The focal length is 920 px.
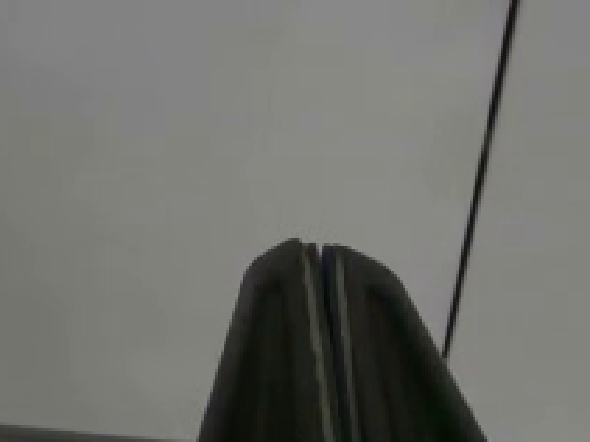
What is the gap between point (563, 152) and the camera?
0.511 m

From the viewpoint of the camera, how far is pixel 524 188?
53.0 centimetres

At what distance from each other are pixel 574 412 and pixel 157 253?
1.134 feet

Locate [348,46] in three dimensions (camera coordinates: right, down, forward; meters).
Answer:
(0.025, -0.085, 0.466)

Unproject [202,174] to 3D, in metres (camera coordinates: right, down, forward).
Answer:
(-0.054, -0.025, 0.529)

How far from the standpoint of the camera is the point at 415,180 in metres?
0.529

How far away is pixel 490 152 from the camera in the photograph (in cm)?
51.2

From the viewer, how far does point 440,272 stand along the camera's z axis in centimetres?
58.3

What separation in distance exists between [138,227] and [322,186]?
0.119 metres

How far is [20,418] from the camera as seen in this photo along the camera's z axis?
0.725 metres

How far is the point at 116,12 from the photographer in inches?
17.84

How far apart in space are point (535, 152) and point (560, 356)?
7.66 inches

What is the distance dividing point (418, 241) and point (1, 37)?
0.267 metres

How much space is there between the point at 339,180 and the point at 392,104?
61 millimetres

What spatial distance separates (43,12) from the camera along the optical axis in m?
0.454

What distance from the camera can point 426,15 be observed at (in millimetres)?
452

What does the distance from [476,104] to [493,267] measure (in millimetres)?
131

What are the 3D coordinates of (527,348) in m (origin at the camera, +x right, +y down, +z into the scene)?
(0.160, 0.091, 0.639)
